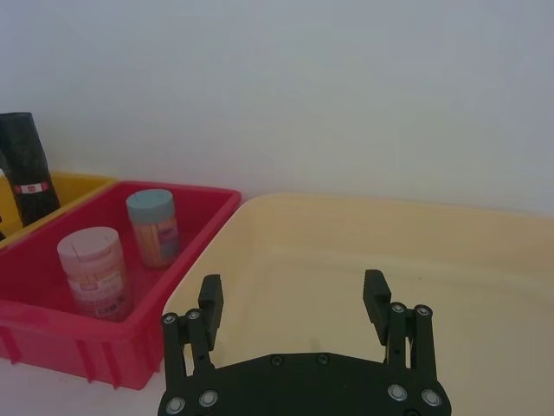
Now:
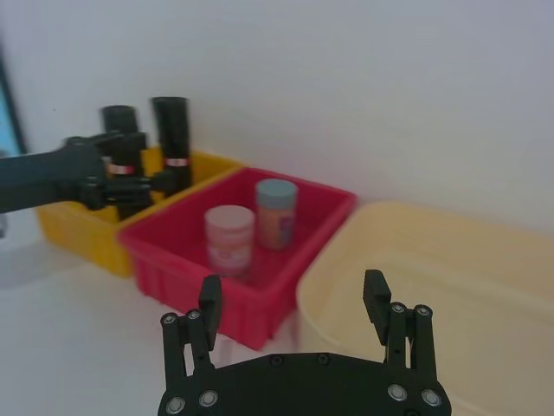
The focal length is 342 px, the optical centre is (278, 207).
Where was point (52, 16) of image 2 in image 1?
out of view
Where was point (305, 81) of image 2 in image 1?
[163, 79]
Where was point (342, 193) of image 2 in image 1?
[224, 192]
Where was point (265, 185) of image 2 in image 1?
[134, 198]
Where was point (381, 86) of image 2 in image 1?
[241, 75]
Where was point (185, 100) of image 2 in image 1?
[29, 114]
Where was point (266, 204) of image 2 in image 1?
[136, 219]
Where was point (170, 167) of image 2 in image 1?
[24, 196]
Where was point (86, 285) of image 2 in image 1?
out of view
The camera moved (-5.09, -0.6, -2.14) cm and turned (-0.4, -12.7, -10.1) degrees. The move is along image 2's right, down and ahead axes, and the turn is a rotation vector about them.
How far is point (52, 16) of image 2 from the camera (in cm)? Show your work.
Same point in image 1: out of view, so can't triangulate
Depth by eye: about 60.7 cm
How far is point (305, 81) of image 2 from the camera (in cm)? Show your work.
Same point in image 1: (163, 79)
Lens distortion: small
Corrected for the turn = (163, 79) rotated by (0.4, 12.7, 10.1) degrees = (265, 71)
Shift in x = 265 - 305 = -40 px
Pixels from centre = 265 - 278 = -13 px
Depth = (focal length * move right - pixels from centre * move ahead) / shift = (342 * (-5.09) - (-13) * (-2.14)) / (-40) = (-1740.78 - 27.82) / (-40) = -1768.6 / (-40) = 44.2 cm
